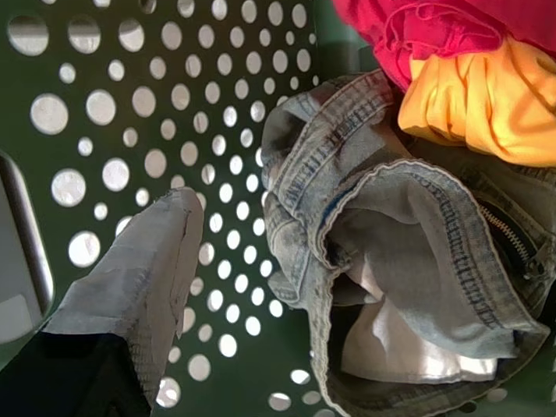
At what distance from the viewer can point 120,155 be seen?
263mm

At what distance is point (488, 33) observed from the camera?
25.8cm

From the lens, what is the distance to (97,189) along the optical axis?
25.3cm

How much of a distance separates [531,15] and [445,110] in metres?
0.068

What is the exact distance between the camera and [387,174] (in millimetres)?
287

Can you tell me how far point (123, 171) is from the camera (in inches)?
10.41

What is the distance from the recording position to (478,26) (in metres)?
0.259

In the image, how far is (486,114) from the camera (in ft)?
0.897

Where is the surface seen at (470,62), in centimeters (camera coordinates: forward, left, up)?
(27.2, -10.8, 8.3)

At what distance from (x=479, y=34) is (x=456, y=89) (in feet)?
0.108

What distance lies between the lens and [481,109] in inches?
10.74

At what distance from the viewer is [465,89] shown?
27.8 cm

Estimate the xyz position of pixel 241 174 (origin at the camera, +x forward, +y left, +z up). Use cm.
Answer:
(32.7, 2.3, 2.2)

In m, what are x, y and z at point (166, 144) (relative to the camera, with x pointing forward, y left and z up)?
(0.284, 0.060, 0.035)
